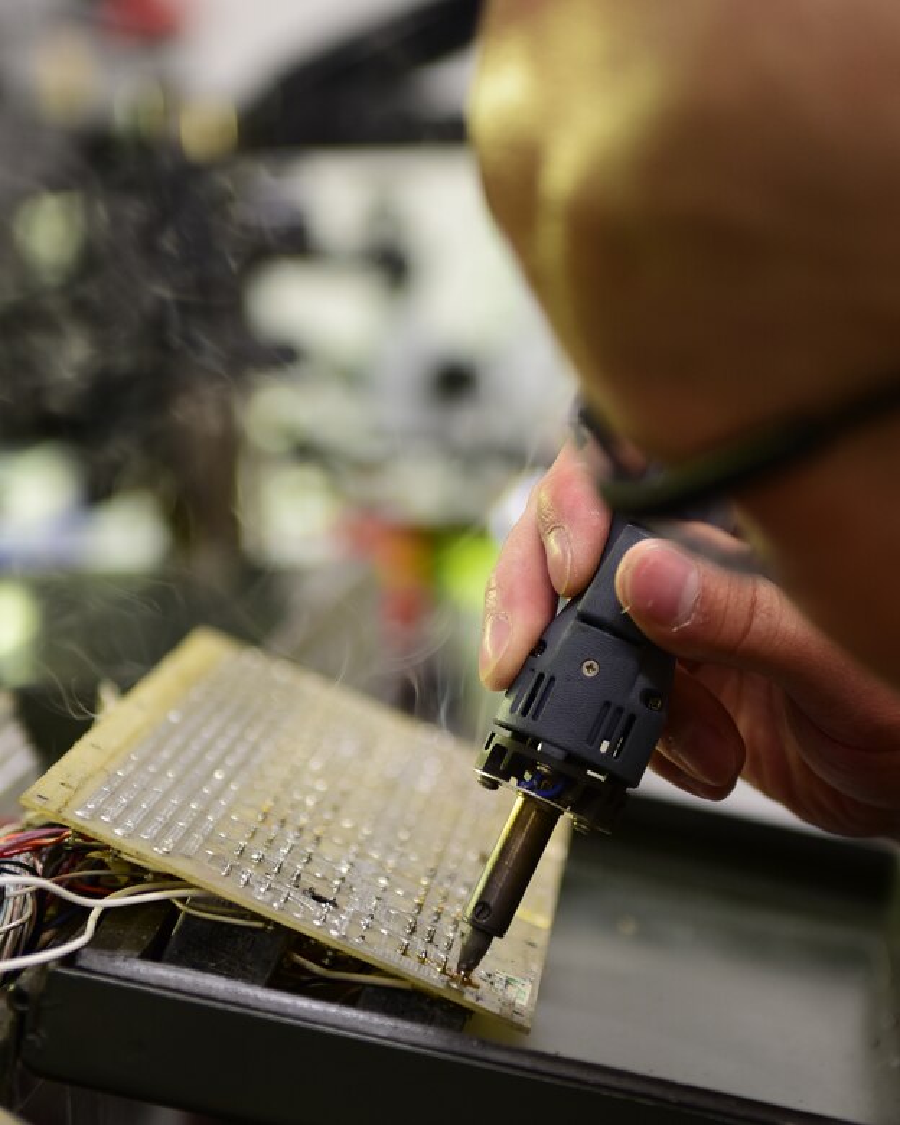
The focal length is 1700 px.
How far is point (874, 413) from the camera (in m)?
0.287
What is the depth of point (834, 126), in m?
0.275
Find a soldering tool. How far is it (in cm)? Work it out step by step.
Location: (567, 739)
Edge pixels: (468, 972), (645, 531)
Size in the image = sqrt((645 - 468)^2 + (972 - 531)^2) = 475 px
Physical size ≈ 11.5 cm
Distance from the camera = focal length * physical size / size in the image = 1700 * 11.5 / 475 = 41.2 cm
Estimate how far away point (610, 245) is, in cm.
28.4
